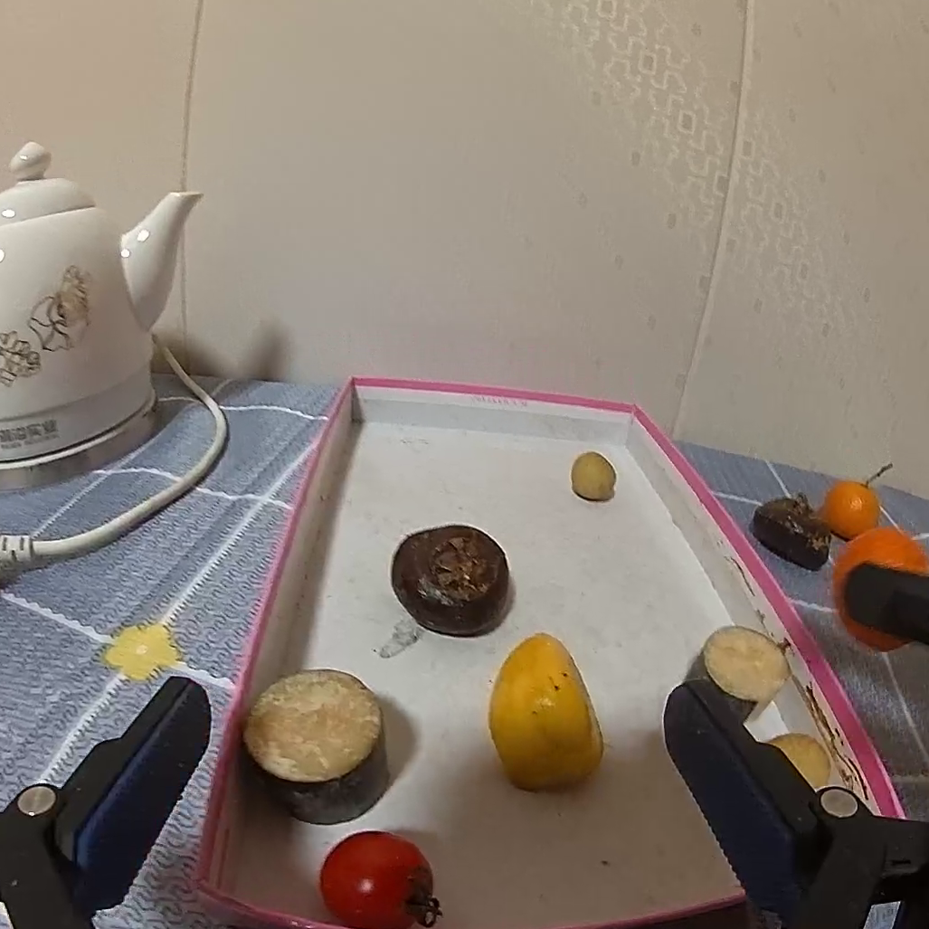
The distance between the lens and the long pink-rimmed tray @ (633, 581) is 23.3 cm.
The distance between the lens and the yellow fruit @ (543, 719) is 13.9 cm.
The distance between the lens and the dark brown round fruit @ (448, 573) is 19.2 cm.
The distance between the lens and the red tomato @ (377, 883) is 9.7 cm.
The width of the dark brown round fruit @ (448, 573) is 4.1 cm.
